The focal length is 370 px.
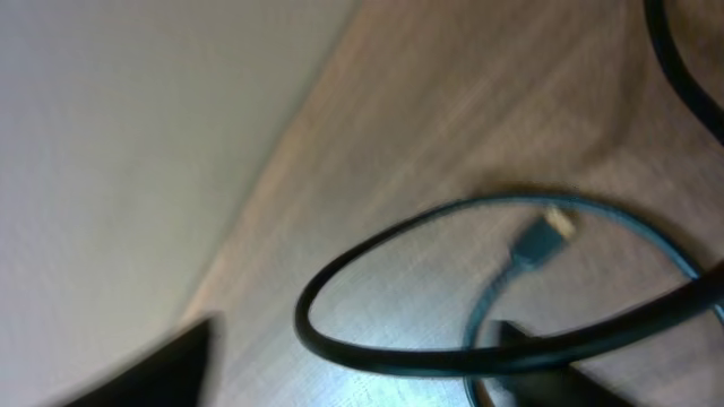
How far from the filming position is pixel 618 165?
14.7 centimetres

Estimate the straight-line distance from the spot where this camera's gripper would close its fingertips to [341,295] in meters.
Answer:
0.150

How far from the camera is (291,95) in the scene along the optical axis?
0.269m

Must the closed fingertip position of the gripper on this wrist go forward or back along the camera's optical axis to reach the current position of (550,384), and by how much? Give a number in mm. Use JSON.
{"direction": "back", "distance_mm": 23}

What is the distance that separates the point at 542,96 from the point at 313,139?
6.01 inches

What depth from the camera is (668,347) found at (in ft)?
0.441

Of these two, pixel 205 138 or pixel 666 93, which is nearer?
pixel 666 93

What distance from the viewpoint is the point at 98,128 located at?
0.213 m

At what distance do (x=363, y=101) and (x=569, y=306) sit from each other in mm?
163

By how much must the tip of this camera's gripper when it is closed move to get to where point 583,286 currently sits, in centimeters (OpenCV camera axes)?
(9.5, 0.1, 5.8)

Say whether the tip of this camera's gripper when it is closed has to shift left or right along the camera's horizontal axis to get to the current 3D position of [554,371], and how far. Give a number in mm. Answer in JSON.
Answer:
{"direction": "right", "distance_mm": 38}

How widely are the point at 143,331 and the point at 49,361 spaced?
0.251 feet

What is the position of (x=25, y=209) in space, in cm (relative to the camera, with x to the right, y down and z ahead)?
(-20.5, 0.4, 22.4)

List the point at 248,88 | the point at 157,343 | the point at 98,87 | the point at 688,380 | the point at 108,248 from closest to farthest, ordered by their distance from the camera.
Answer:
the point at 688,380, the point at 98,87, the point at 248,88, the point at 108,248, the point at 157,343

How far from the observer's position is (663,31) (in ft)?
0.461

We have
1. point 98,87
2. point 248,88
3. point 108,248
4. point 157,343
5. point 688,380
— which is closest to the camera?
point 688,380

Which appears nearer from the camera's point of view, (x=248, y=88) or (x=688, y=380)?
(x=688, y=380)

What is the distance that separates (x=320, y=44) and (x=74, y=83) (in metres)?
0.145

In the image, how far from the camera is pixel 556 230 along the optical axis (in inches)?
6.34

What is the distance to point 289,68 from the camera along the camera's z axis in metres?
0.252

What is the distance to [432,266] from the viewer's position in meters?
0.199

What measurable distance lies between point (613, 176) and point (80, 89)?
26.2 centimetres

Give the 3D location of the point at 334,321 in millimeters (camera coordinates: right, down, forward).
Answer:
(-16, 79, 244)

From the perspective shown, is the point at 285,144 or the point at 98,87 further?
the point at 285,144

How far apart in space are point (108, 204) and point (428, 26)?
0.241m

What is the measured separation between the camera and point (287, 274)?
0.910ft

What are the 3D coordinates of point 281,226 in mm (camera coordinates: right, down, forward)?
(-60, 19, 285)
